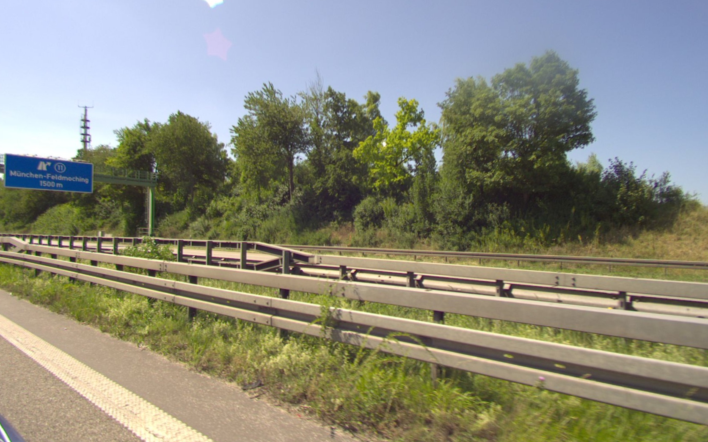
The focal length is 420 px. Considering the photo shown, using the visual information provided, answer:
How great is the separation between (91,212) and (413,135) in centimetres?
6579

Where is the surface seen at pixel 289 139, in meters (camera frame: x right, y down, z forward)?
(-6.15, -7.54, 39.74)

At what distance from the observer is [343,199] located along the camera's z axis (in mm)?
35981

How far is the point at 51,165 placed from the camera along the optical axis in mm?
43177

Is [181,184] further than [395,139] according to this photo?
Yes

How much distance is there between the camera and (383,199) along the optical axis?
35.6 meters

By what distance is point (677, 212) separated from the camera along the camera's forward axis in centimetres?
2436

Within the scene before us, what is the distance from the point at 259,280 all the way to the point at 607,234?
20675 millimetres

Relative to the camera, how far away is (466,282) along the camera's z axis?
6198 millimetres

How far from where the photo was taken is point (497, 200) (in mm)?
29539

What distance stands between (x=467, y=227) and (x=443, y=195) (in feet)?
8.95

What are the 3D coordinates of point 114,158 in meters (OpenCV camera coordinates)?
(-39.59, -9.97, 67.72)

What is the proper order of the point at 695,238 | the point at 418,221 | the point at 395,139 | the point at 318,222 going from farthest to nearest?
the point at 318,222 > the point at 395,139 > the point at 418,221 > the point at 695,238

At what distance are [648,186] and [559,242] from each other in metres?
5.47

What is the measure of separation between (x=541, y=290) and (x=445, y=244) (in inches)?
913

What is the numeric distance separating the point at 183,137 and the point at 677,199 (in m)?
49.4

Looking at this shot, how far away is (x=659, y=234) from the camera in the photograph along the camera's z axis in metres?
23.3

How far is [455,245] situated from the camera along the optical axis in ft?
90.7

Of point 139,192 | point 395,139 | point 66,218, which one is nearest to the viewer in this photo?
point 395,139

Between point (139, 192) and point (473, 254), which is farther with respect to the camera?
point (139, 192)

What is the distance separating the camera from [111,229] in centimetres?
6602

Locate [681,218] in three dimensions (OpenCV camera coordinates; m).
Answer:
(17.80, -0.16, 23.93)

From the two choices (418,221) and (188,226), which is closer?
(418,221)
